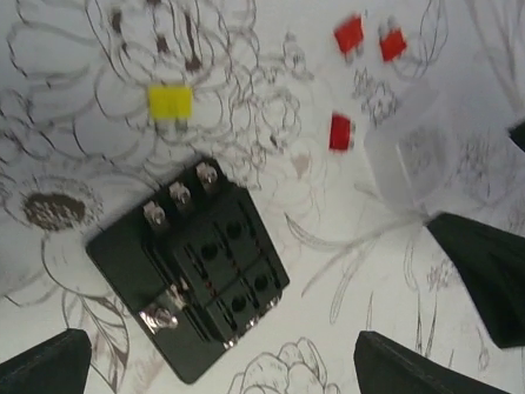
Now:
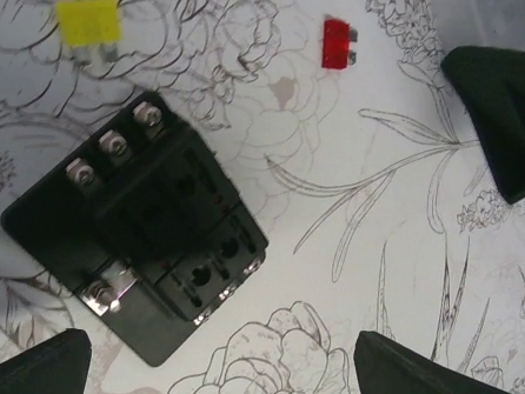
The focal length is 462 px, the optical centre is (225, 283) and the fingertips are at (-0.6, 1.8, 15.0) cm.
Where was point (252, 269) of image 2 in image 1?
[272, 305]
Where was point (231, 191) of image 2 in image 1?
[265, 237]
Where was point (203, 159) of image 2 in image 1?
[247, 210]
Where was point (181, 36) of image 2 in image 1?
[232, 118]
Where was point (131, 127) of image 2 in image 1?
[193, 182]
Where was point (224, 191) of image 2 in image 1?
[260, 237]
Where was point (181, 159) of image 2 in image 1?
[234, 208]
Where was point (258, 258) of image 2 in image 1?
[278, 295]
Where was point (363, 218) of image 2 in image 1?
[355, 271]
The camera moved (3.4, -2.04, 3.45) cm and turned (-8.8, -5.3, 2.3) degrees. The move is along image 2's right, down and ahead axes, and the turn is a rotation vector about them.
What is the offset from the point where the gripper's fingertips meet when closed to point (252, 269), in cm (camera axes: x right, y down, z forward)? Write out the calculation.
Match in image 1: (272, 305)
Lens distortion: small
Without the rotation = (272, 305) rotated by (8.8, 5.3, -2.3) degrees = (316, 231)
Parallax in x = 316 - 252 = 64 px
Pixels from centre = 316 - 225 = 91 px
Depth = (focal length × move right - pixels from centre × move ahead) / parallax = (462 × 3.4 - 91 × 3.45) / 64 = (1570.8 - 313.95) / 64 = 1256.85 / 64 = 19.6 cm
Right of the camera = (x - centre x) × depth / focal length = (252 - 225) × 19.6 / 462 = 1.1 cm
Down from the camera = (y - centre y) × depth / focal length = (269 - 283) × 19.6 / 462 = -0.6 cm
Offset = (right, down, depth) - fingertips = (1.1, -0.6, 19.6) - (-0.6, 1.8, 15.0) = (1.7, -2.4, 4.6) cm
Between the fingers? no
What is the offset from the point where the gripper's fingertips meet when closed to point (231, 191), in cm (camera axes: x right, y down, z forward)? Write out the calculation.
Match in image 1: (265, 237)
Lens distortion: small
Without the rotation = (265, 237) rotated by (8.8, 5.3, -2.3) degrees = (307, 160)
Parallax in x = 307 - 231 = 76 px
Pixels from centre = 307 - 225 = 82 px
Depth = (focal length × move right - pixels from centre × move ahead) / parallax = (462 × 3.4 - 82 × 3.45) / 76 = (1570.8 - 282.9) / 76 = 1287.9 / 76 = 16.9 cm
Right of the camera = (x - centre x) × depth / focal length = (231 - 225) × 16.9 / 462 = 0.2 cm
Down from the camera = (y - centre y) × depth / focal length = (191 - 283) × 16.9 / 462 = -3.4 cm
Offset = (right, down, depth) - fingertips = (0.2, -3.4, 16.9) - (-0.6, 1.8, 15.0) = (0.8, -5.2, 1.9) cm
Between the fingers? no
